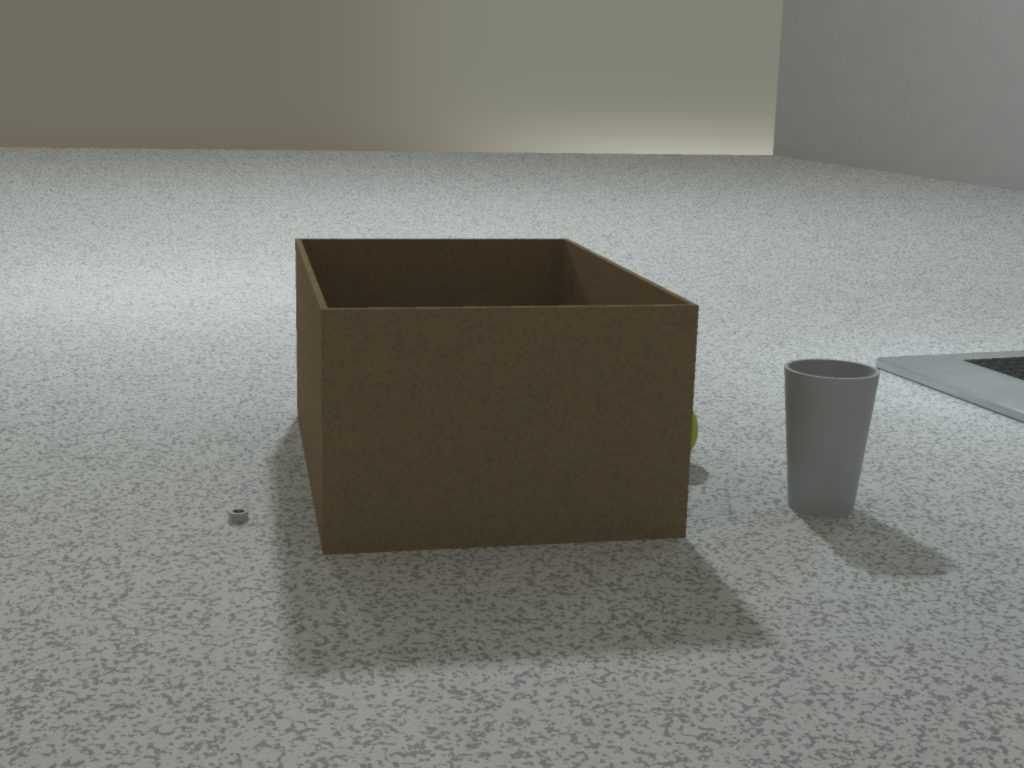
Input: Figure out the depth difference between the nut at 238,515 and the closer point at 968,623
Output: ~14.6 centimeters
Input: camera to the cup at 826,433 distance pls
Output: ~98.8 centimeters
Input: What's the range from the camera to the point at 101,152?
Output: ~499.8 centimeters
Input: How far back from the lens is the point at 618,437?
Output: ~92.9 centimeters
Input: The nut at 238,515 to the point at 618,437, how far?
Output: ~28.2 centimeters
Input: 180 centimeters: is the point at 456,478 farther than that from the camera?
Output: no
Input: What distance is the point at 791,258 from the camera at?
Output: ~248.8 centimeters
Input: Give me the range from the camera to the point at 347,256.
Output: ~123.8 centimeters
